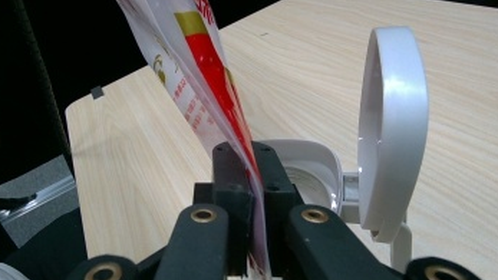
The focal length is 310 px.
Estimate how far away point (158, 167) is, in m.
0.378
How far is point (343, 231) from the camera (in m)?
0.065
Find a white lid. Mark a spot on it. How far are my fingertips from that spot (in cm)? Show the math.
Where the fingertips would meet: at (238, 164), depth ≈ 11.2 cm
White lid: at (393, 112), depth ≈ 9.5 cm
Forward = object depth − fingertip depth = 9.5 − 11.2 = -1.7 cm
Right of the fingertips ≈ 4.7 cm
Down from the fingertips ≈ -1.7 cm
Distance = √(forward² + right² + down²) = √((-1.7)² + 4.7² + (-1.7)²) = 5.3 cm
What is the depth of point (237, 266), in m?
0.080
